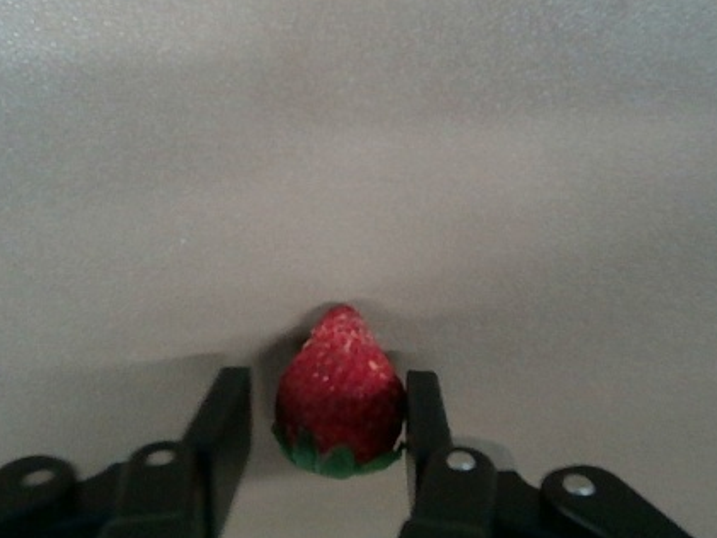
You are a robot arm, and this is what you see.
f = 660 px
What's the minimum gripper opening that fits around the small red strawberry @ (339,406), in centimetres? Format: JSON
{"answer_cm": 2.8}
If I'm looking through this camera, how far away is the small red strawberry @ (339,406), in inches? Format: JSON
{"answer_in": 5.5}
